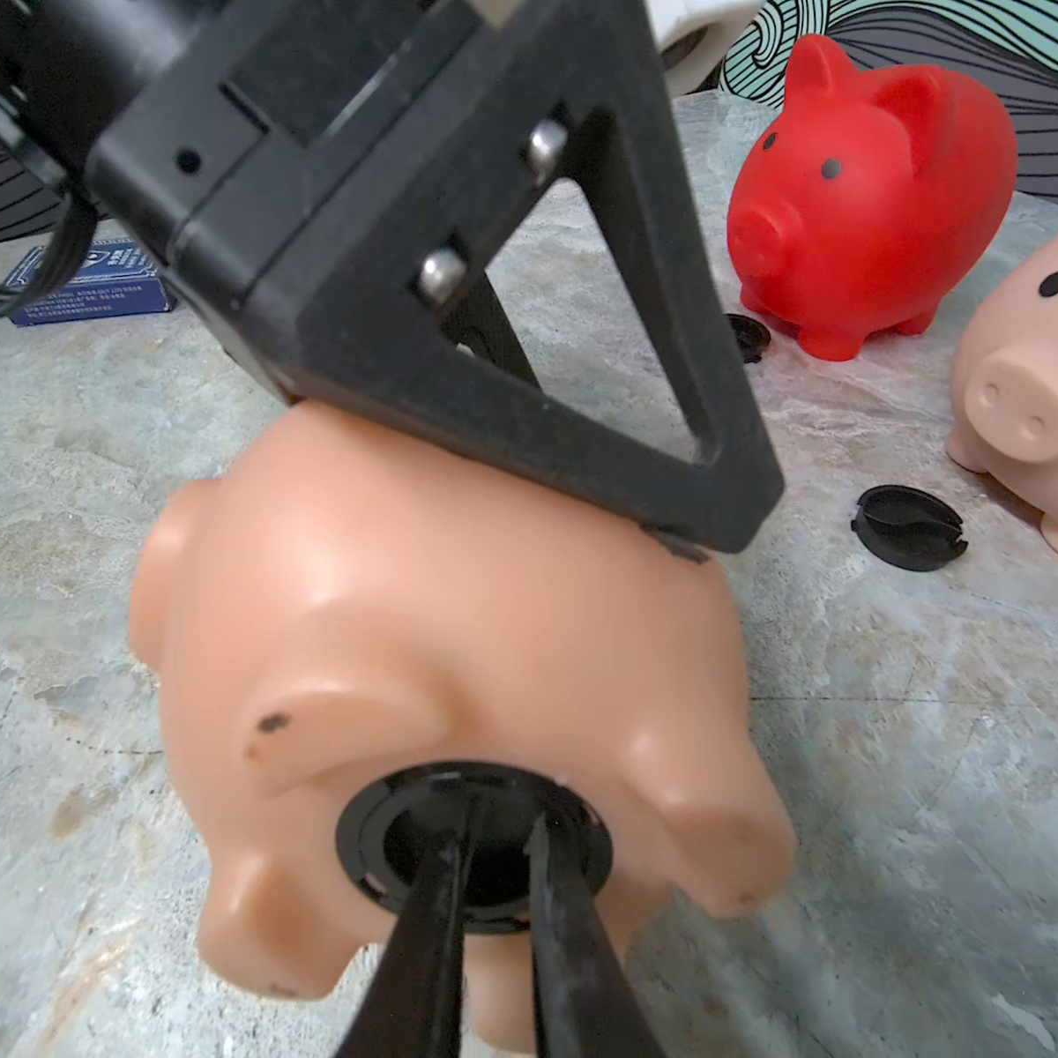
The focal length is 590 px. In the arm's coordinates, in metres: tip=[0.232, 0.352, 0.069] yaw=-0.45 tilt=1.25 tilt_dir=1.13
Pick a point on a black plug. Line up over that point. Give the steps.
Black plug: pixel (368, 846)
Where the gripper would land: (487, 862)
Offset right in the picture ≈ -0.018 m
Offset up in the picture ≈ -0.002 m
Picture right, in the arm's axes = (cos(yaw), sin(yaw)) = (cos(-0.45), sin(-0.45)) = (0.900, -0.435)
Picture up, in the arm's axes = (-sin(yaw), cos(yaw)) = (0.435, 0.900)
Move = offset right × picture right + offset up × picture up = -0.018 × (0.900, -0.435) + (-0.002) × (0.435, 0.900) = (-0.017, 0.006) m
Goal = tip + move = (0.232, 0.352) + (-0.017, 0.006) = (0.215, 0.358) m
Length of the move = √((-0.017)² + 0.006²) = 0.018 m
Lined up already (within 0.02 m)? 0.018 < 0.02, so yes
